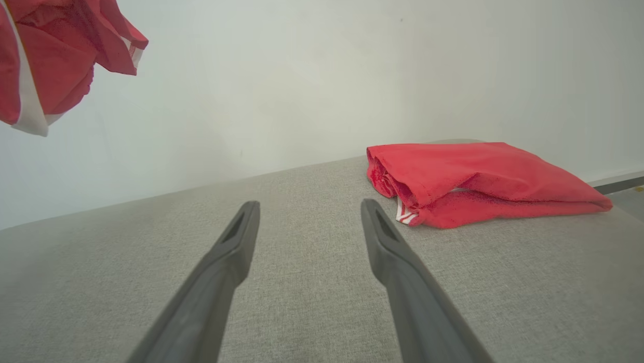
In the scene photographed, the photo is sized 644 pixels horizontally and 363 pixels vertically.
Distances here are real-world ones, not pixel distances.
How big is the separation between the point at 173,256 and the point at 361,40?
49.2 centimetres

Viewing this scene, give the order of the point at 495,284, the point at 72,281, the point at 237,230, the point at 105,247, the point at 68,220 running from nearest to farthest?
the point at 237,230 → the point at 495,284 → the point at 72,281 → the point at 105,247 → the point at 68,220

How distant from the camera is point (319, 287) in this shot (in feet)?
0.669

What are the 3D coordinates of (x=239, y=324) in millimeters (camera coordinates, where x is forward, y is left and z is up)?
(185, 63, -109)

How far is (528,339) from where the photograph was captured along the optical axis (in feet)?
0.491

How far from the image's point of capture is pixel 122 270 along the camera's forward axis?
25.6cm

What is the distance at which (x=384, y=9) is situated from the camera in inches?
19.36

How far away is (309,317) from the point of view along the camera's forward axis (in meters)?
0.182

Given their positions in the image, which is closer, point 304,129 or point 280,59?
point 280,59

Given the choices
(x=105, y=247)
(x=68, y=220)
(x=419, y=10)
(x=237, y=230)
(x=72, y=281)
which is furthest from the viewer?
(x=419, y=10)

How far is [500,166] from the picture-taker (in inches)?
10.61

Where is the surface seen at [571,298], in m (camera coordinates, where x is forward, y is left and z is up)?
(0.168, -0.179, -0.083)

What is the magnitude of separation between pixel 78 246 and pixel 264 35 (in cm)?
45.4

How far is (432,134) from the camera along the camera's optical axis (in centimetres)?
60.0

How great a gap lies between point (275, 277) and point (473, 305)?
157 millimetres

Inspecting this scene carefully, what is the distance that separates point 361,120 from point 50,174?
73.8 centimetres

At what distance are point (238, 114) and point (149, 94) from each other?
0.179 m

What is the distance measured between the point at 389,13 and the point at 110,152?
65.6 cm

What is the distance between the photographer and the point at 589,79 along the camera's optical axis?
568mm

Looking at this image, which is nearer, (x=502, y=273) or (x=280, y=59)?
(x=502, y=273)

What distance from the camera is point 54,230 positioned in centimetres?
36.6

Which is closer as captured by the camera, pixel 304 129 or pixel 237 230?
pixel 237 230

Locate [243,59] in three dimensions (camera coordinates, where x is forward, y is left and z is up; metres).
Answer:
(0.509, 0.152, 0.238)
